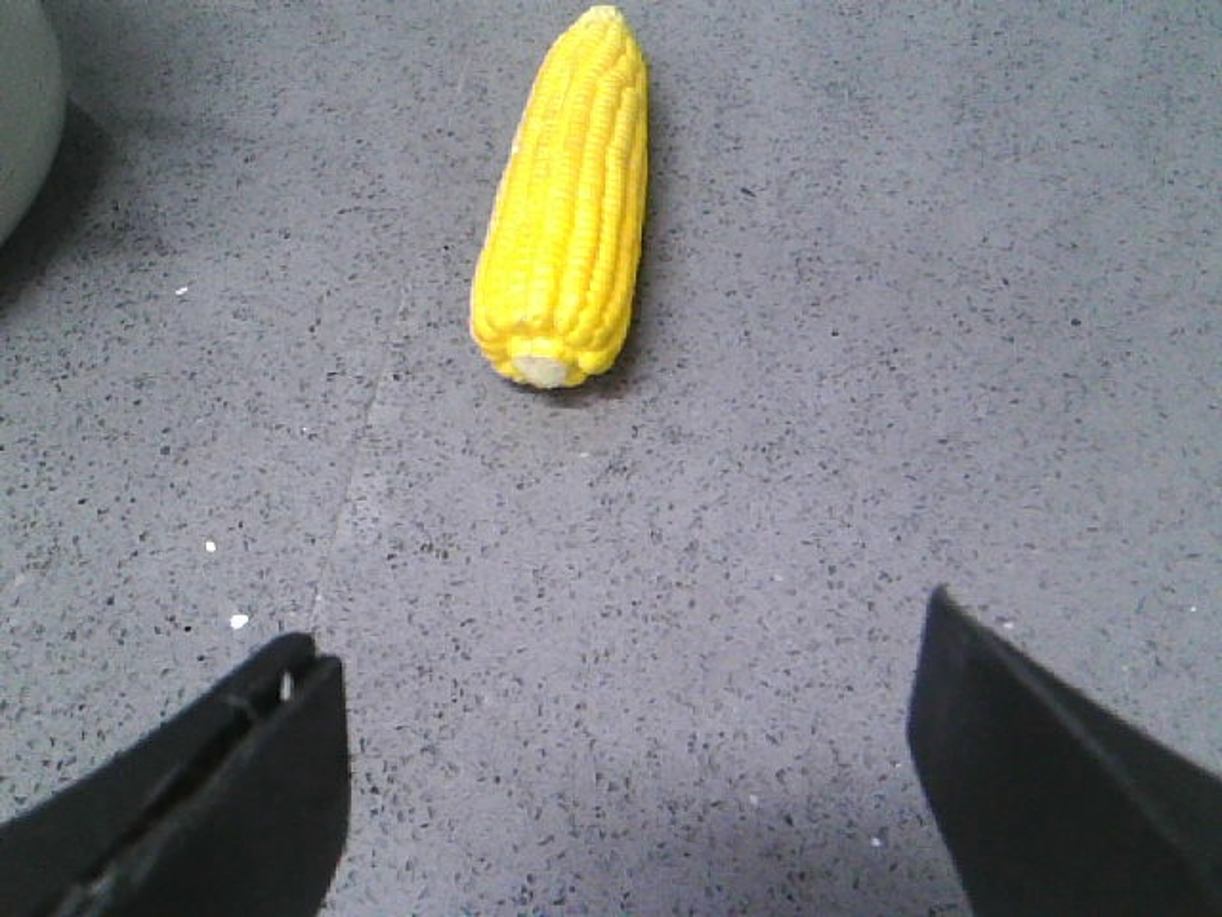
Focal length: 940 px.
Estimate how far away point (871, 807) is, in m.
0.245
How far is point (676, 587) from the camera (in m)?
0.278
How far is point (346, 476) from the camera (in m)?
0.301
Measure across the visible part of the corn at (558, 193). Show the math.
Physical size ≈ 5.0 cm
Opposite edges: (498, 185), (644, 206)
Size in the image = √((644 − 498)² + (206 − 185)²) = 148 px
